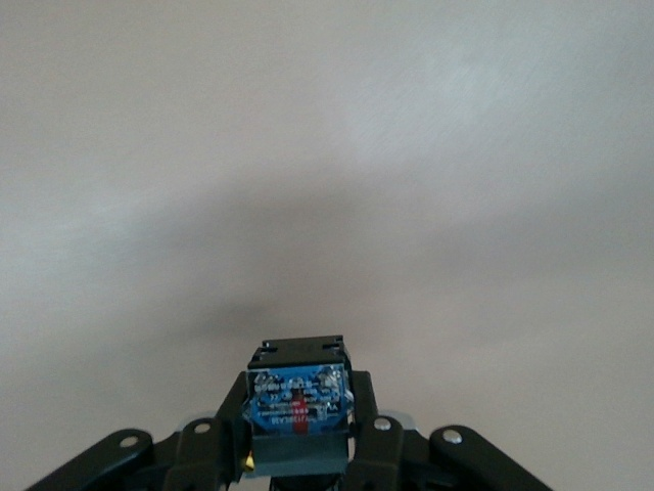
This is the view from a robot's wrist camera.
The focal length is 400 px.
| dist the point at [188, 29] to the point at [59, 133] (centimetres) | 11.2 |
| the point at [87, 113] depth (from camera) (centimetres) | 25.8 |
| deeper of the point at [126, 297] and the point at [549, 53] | point at [126, 297] |
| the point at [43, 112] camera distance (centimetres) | 25.9 |
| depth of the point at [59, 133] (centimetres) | 26.2 |
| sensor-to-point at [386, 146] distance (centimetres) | 25.1 |
